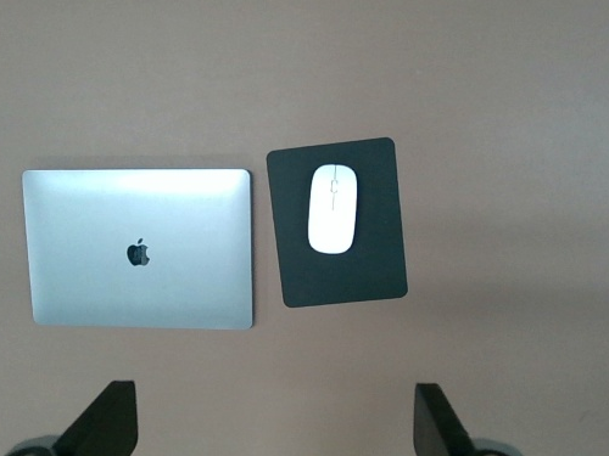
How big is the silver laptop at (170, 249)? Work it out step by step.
True size ≈ 30.1 cm
Edges: (28, 249), (251, 249)
Apparent size = 251 - 28 = 223 px
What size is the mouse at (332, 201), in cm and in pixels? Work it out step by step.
True size ≈ 11.2 cm
Edges: (330, 253), (335, 165)
Apparent size = sqrt((335 - 330)^2 + (253 - 165)^2) = 88 px
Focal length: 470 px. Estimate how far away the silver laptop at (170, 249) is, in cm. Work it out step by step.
Distance from the camera = focal length * true size / apparent size = 470 * 30.1 / 223 = 63.4 cm
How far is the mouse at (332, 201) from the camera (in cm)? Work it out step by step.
Distance from the camera = focal length * true size / apparent size = 470 * 11.2 / 88 = 59.8 cm
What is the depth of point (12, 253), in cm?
63.3
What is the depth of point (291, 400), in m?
0.64
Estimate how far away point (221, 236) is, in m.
0.61
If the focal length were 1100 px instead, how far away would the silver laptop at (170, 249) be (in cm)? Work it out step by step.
Distance from the camera = focal length * true size / apparent size = 1100 * 30.1 / 223 = 148.5 cm
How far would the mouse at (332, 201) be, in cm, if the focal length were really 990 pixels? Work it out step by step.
Distance from the camera = focal length * true size / apparent size = 990 * 11.2 / 88 = 126.0 cm
